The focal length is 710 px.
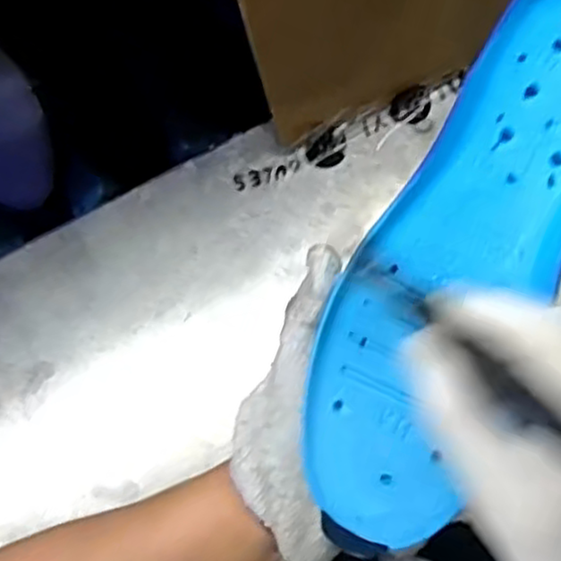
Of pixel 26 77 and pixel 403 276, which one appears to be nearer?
pixel 403 276

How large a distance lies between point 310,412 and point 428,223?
0.106 metres

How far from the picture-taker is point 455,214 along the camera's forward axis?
334mm

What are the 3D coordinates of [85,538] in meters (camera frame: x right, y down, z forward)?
(-0.099, 0.132, 0.375)

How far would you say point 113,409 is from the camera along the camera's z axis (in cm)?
56.1

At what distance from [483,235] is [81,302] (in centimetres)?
35.0

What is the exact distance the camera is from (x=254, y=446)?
35.8 centimetres

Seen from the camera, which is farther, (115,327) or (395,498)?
(115,327)

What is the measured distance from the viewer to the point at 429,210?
33.6cm

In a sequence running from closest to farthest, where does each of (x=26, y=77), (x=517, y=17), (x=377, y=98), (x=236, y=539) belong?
(x=517, y=17), (x=236, y=539), (x=377, y=98), (x=26, y=77)

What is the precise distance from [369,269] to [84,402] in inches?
12.13

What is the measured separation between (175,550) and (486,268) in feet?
0.689

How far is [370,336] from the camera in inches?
13.49

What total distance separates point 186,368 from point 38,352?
115mm

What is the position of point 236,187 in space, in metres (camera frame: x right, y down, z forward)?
(-0.034, -0.075, 0.576)

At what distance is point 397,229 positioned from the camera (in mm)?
338

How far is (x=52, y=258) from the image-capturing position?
585mm

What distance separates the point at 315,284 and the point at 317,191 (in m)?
0.226

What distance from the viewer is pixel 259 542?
375mm

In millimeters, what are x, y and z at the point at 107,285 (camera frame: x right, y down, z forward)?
(-134, 4, 573)

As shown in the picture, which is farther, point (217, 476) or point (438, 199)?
point (217, 476)

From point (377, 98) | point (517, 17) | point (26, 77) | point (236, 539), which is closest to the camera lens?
point (517, 17)

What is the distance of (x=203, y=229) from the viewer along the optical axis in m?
0.573
